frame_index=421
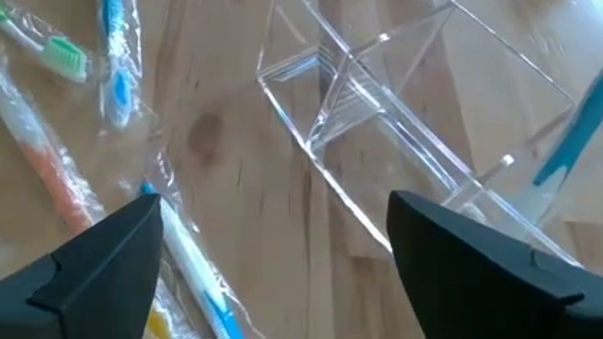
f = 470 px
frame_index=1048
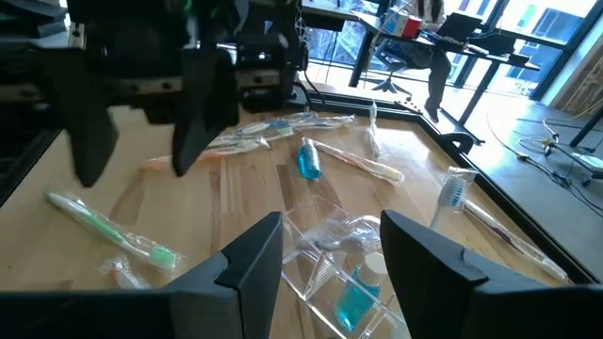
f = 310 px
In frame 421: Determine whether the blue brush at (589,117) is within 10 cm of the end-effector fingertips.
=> no
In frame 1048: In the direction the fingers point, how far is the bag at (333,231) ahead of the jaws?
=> 25.8 cm
